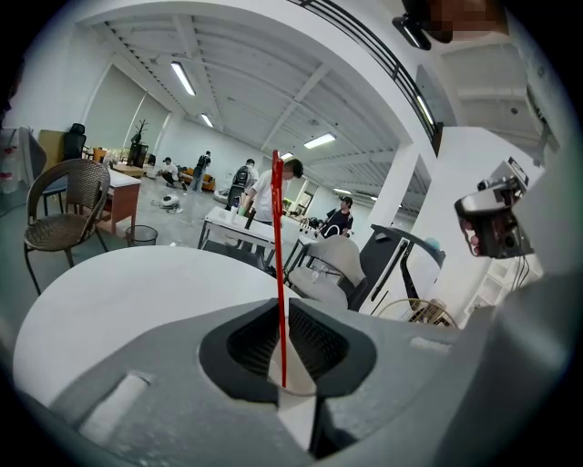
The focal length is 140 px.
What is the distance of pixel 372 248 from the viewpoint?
3.755ft

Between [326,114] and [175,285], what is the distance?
3071 mm

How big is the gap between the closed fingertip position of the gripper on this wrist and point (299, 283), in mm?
786

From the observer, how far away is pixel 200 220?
2708 millimetres

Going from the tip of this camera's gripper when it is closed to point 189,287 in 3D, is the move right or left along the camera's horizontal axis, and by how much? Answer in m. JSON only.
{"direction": "left", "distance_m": 0.202}

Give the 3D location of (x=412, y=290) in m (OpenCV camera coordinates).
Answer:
(0.930, 0.450, 0.791)

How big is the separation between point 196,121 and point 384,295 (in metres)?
6.881

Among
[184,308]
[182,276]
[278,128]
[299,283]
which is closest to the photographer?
[184,308]

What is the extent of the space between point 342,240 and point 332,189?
393.3 centimetres

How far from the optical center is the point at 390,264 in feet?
3.147

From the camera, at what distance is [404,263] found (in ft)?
2.847

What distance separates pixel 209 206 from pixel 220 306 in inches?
167.57

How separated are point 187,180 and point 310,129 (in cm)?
480.4

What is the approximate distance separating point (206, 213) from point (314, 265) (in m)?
3.057

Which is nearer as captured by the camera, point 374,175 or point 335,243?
point 335,243

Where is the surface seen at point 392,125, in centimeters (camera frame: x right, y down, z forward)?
(134.6, -139.8, 128.4)

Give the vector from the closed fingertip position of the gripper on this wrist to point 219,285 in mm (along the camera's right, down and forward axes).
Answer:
(-162, 65, 163)

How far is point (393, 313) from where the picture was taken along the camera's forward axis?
839mm

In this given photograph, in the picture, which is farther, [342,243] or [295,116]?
[295,116]

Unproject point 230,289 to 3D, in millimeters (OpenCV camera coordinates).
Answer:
(-133, 130, 278)

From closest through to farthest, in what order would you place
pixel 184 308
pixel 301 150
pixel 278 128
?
pixel 184 308 → pixel 278 128 → pixel 301 150

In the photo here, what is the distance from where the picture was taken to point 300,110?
2.272 m

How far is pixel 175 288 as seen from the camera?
0.199m

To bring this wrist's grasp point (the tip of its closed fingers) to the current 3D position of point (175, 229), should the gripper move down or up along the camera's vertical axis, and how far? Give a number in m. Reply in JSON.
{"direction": "up", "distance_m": 0.088}

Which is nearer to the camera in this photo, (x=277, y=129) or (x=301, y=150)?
(x=277, y=129)

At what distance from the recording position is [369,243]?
1.188m

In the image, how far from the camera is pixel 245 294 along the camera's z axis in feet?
0.947
